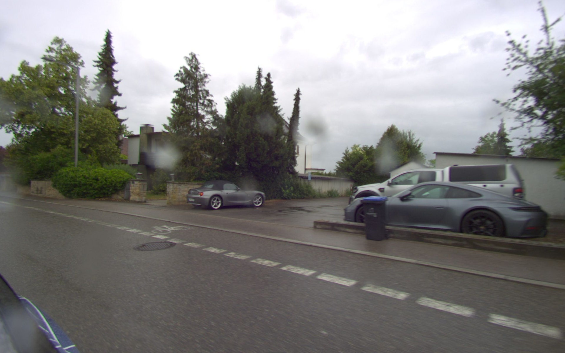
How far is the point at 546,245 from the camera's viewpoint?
194 inches

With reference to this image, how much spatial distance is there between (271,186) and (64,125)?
48.9 ft

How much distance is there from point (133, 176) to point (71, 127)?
18.5ft

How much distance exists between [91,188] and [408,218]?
60.5 feet

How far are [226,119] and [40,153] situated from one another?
1276cm

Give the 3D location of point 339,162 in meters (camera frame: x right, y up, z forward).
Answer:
(5.53, 1.10, 26.50)

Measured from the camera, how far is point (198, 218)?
10069mm

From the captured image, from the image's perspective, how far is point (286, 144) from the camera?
55.1ft

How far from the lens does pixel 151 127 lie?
2880cm

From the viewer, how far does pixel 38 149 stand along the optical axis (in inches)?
806

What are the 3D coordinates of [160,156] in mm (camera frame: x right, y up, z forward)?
(-9572, 1456, 23833)

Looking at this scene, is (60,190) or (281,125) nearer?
(281,125)

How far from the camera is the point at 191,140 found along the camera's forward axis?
50.7ft

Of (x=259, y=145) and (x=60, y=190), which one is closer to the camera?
(x=259, y=145)

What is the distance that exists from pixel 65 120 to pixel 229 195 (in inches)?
572

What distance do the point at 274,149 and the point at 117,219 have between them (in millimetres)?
8241

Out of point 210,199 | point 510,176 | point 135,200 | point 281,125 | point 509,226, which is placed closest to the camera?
point 509,226

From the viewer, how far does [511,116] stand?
25.5 feet

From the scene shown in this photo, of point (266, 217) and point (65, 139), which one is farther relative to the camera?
point (65, 139)

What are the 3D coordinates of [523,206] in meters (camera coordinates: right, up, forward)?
(4.81, -0.59, 5.75)

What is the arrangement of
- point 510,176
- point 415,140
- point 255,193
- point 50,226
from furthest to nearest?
point 415,140
point 255,193
point 50,226
point 510,176

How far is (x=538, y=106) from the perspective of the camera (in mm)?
6927

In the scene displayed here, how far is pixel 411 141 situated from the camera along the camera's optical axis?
3988cm
